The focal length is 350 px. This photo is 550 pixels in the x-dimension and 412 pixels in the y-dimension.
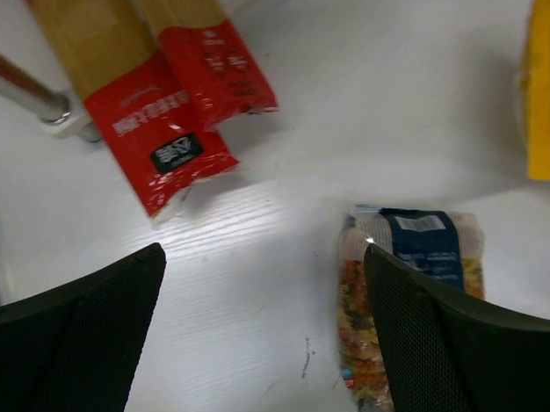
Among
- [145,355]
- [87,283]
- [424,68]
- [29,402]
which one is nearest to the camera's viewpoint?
[29,402]

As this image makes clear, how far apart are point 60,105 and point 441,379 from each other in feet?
1.064

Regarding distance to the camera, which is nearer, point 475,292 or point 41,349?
point 41,349

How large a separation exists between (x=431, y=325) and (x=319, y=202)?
11.30 inches

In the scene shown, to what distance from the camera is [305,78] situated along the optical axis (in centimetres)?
37.8

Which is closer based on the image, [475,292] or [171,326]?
[475,292]

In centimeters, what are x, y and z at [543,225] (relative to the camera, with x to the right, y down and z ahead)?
(29.4, 2.1, 37.3)

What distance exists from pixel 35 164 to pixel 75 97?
11.8cm

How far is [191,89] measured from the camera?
0.813 feet

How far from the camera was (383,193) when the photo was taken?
369 millimetres

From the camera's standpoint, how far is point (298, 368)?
0.350 metres

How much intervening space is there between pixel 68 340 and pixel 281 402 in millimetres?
320

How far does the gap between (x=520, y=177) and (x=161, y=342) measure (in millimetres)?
424

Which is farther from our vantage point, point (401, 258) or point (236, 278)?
point (236, 278)

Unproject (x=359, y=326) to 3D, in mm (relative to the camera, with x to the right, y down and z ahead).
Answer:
(78, 111, 315)

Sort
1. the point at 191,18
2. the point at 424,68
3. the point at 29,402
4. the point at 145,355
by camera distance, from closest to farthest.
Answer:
the point at 29,402 < the point at 191,18 < the point at 145,355 < the point at 424,68

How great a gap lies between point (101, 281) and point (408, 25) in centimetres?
41.8

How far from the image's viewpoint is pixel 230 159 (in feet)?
0.937

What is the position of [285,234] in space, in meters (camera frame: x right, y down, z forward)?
(0.011, 0.030, 0.362)

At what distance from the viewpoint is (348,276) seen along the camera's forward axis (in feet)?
1.055

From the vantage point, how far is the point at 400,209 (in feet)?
1.134

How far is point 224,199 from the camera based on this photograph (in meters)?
0.363

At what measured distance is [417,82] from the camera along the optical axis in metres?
0.382
